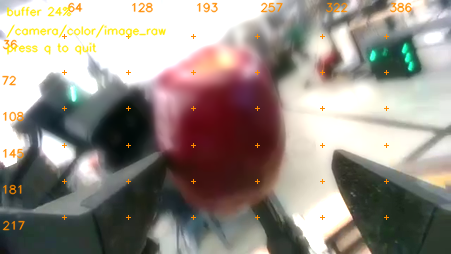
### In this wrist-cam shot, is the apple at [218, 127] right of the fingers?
No.

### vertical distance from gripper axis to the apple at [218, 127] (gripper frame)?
1.9 centimeters up.

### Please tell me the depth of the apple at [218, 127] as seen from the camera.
Roughly 10.4 centimeters.

